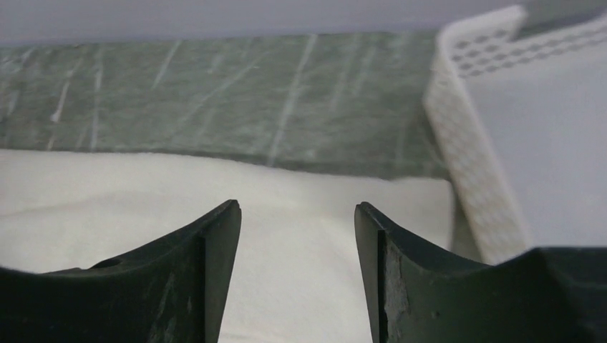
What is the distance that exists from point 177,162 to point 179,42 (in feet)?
0.46

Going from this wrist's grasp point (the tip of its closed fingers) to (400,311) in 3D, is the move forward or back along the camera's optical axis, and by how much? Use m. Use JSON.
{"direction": "back", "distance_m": 0.076}

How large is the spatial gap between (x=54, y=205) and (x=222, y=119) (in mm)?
184

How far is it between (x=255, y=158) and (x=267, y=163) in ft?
0.04

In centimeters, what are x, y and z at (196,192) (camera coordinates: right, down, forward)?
(-10.6, 2.1, 29.0)

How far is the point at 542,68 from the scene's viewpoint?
0.947ft

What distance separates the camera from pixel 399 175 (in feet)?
0.91

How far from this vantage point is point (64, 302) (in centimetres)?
4.7

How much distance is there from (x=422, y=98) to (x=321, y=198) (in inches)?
5.34

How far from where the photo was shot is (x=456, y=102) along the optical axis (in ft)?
0.74

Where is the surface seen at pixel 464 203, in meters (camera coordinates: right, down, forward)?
(0.130, 0.028, 0.258)

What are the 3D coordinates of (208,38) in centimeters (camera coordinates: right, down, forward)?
(-11.0, -14.4, 33.7)

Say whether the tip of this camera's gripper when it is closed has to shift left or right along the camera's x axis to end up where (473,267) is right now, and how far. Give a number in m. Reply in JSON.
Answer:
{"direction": "right", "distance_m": 0.042}

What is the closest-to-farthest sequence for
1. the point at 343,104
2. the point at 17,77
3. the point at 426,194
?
1. the point at 426,194
2. the point at 343,104
3. the point at 17,77

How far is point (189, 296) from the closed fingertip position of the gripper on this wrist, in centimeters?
7.1

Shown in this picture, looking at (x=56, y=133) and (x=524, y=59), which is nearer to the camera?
(x=524, y=59)

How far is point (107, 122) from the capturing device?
321mm

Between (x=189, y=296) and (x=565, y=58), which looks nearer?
(x=189, y=296)

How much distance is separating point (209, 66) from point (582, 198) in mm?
365

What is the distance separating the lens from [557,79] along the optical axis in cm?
28.4

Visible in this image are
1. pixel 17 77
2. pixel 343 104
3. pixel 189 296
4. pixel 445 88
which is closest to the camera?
pixel 189 296

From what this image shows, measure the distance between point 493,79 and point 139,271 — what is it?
32.7 cm

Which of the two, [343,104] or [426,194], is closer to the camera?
[426,194]

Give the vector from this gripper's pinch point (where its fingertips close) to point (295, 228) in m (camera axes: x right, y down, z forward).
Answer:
(-0.006, 0.032, 0.124)

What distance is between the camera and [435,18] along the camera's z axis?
0.997 feet

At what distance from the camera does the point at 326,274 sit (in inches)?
10.24

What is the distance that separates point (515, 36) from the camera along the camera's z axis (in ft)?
0.82
